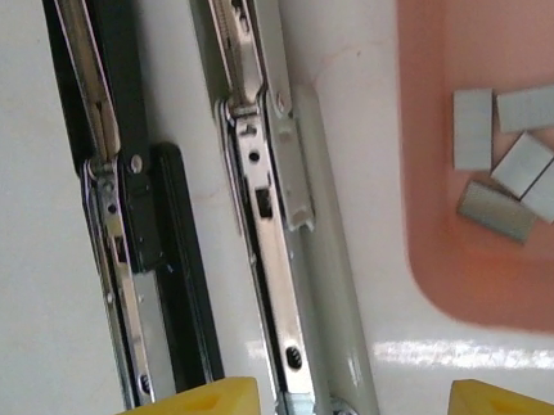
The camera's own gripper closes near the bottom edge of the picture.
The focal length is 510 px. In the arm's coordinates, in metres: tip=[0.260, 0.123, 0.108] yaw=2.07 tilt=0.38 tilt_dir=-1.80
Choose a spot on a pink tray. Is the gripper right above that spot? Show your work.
Pink tray: pixel (453, 273)
Where the gripper would land: (428, 259)
Gap right in the picture ≈ 0.011 m
Gap up in the picture ≈ 0.004 m
Picture right, in the arm's axes = (cos(yaw), sin(yaw)) = (cos(2.07), sin(2.07)) = (-0.479, 0.878)
Picture up, in the arm's axes = (-sin(yaw), cos(yaw)) = (-0.878, -0.479)
Move = gap right × picture right + gap up × picture up = 0.011 × (-0.479, 0.878) + 0.004 × (-0.878, -0.479) = (-0.009, 0.008) m
Goal = tip + move = (0.260, 0.123) + (-0.009, 0.008) = (0.251, 0.131) m
Length of the move = √((-0.009)² + 0.008²) = 0.012 m
Lined up (within 0.02 m)? 0.012 < 0.02, so yes
